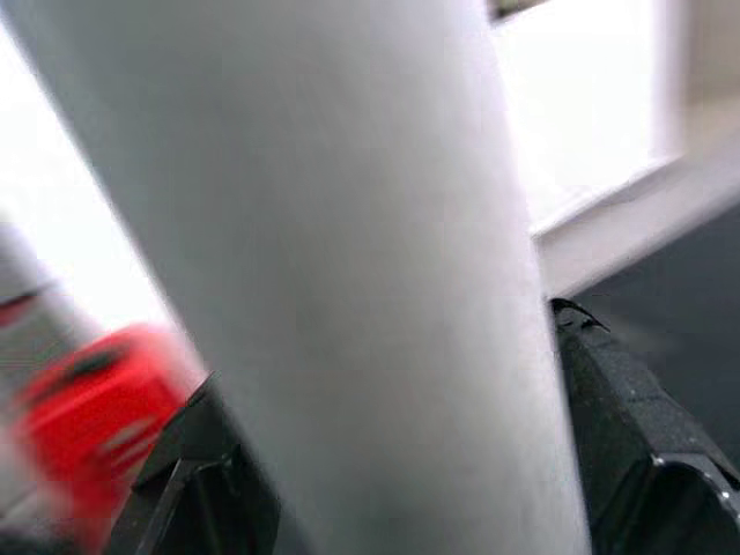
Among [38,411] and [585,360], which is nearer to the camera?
[585,360]

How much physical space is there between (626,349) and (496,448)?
0.03 metres

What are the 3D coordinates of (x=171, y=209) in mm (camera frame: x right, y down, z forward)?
(-22, -6, 50)

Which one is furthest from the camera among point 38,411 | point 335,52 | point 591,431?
point 38,411

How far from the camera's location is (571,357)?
0.244 feet

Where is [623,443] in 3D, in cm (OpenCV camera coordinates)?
(3.3, 2.3, 6.2)

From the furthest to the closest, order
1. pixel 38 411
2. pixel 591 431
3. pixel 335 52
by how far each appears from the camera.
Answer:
1. pixel 38 411
2. pixel 591 431
3. pixel 335 52

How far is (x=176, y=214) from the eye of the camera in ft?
0.16

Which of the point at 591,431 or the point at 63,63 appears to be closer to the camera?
the point at 63,63

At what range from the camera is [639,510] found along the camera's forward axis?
0.06m

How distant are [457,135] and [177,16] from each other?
29 mm

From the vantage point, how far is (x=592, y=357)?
0.07 metres

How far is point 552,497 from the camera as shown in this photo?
0.06 metres

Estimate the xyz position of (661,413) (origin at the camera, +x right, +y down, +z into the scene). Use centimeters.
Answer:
(3.9, 2.0, 6.3)

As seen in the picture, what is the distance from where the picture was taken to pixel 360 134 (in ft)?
0.15

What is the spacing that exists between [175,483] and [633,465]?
60 millimetres

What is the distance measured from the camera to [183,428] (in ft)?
0.23

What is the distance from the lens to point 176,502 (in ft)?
0.19

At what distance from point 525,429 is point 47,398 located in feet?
3.26

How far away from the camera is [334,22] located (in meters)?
0.04

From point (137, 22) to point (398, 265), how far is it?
0.111 ft
